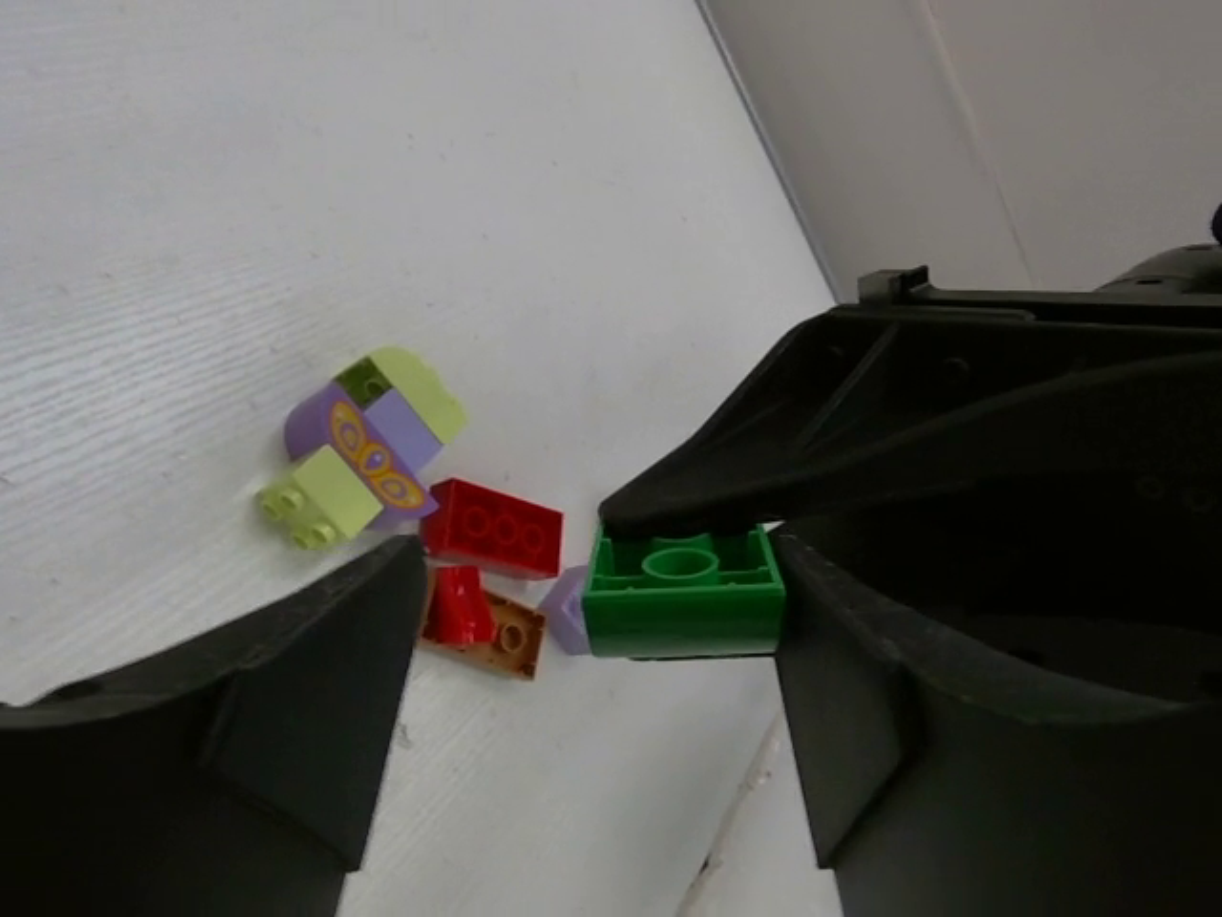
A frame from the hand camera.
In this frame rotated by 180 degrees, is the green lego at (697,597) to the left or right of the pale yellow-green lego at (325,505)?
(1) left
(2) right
(1) left

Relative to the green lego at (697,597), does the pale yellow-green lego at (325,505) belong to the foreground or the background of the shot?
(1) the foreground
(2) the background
(2) the background

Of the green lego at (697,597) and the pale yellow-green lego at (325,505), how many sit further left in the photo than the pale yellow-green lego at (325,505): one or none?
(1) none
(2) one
(1) none

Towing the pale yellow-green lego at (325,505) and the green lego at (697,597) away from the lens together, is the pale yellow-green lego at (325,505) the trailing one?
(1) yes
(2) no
(2) no

